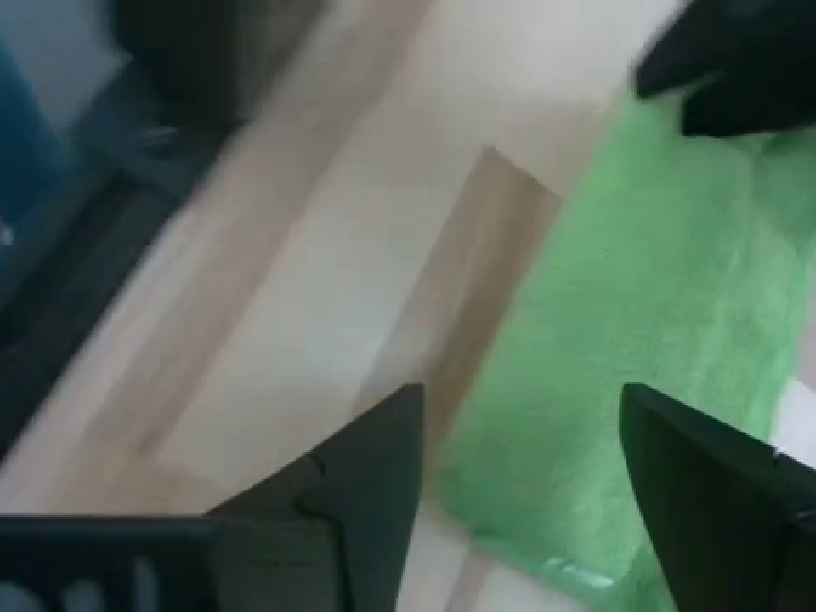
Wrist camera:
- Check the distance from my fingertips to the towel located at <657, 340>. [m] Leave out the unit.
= 0.083
